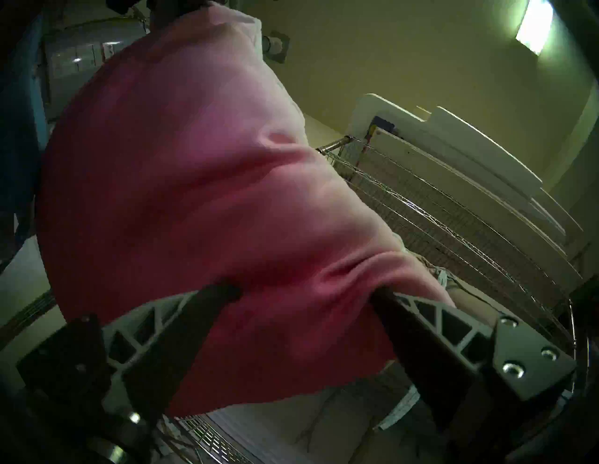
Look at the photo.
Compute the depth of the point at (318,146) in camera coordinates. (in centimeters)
192.1
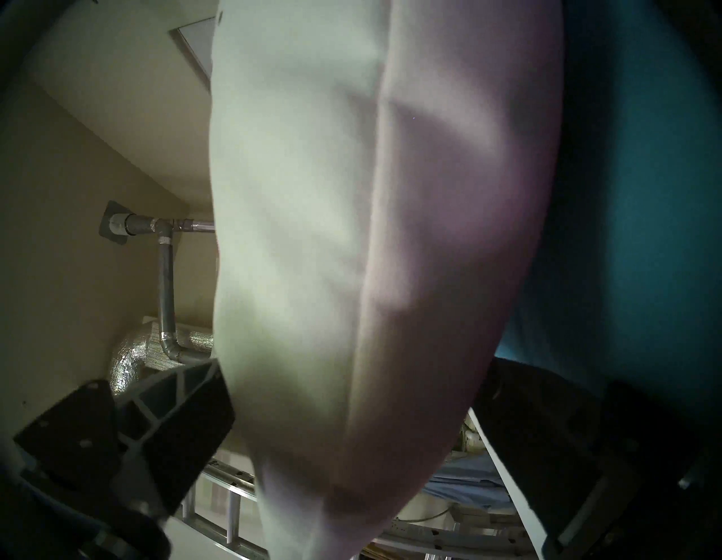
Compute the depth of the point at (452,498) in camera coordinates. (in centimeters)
97.7
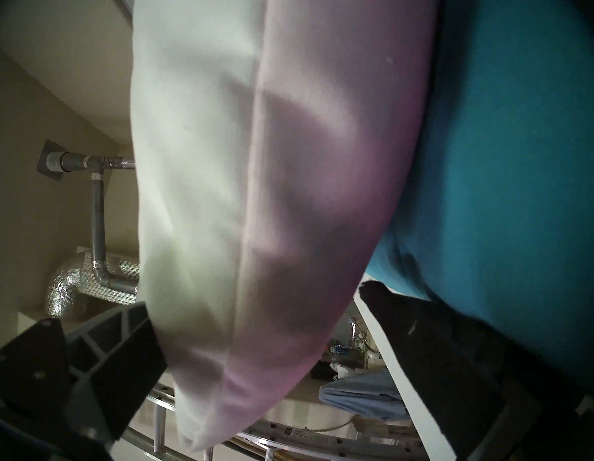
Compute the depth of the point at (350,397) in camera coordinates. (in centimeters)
105.8
